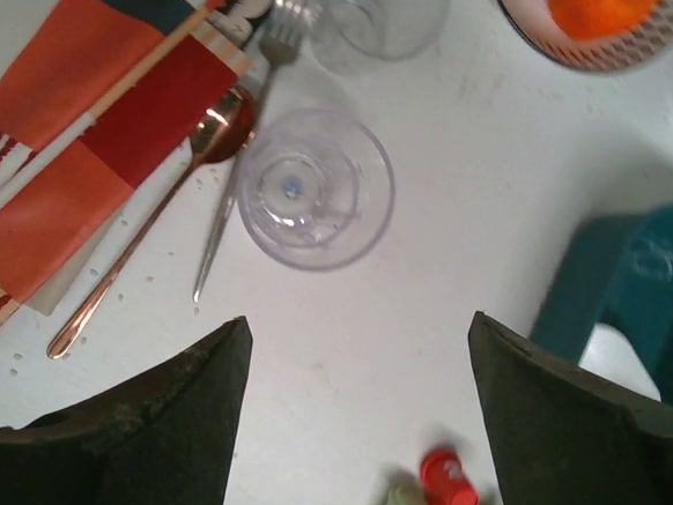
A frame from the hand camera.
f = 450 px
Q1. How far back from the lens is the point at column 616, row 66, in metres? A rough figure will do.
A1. ~0.34 m

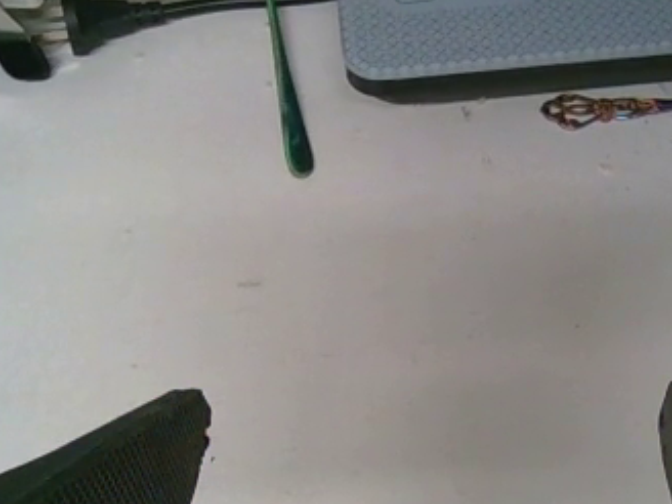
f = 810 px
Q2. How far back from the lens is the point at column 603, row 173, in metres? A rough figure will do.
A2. ~0.33 m

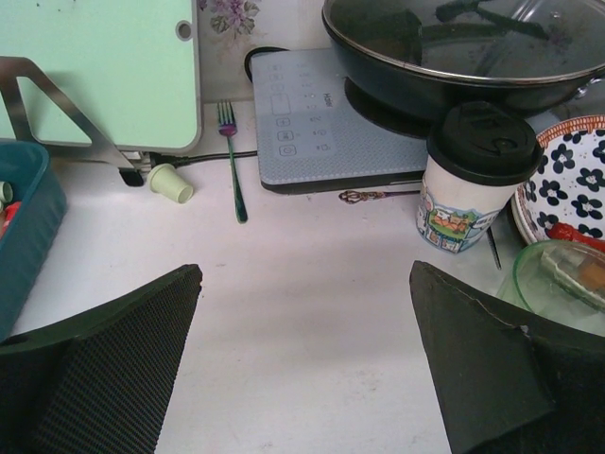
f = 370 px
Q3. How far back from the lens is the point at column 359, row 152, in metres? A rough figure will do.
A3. ~0.39 m

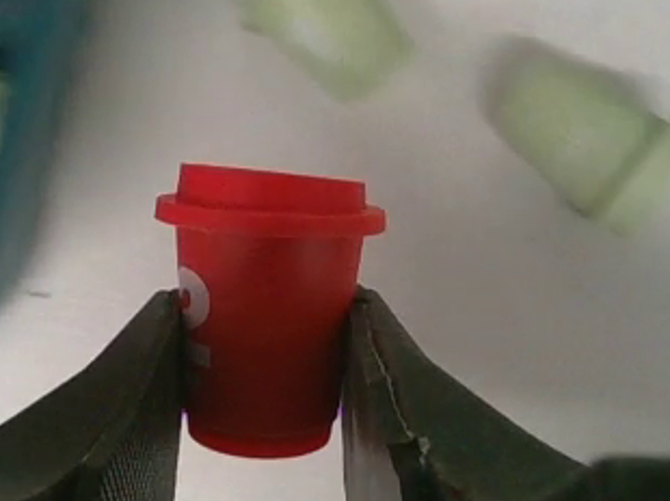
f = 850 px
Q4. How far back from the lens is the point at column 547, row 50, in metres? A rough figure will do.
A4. ~0.25 m

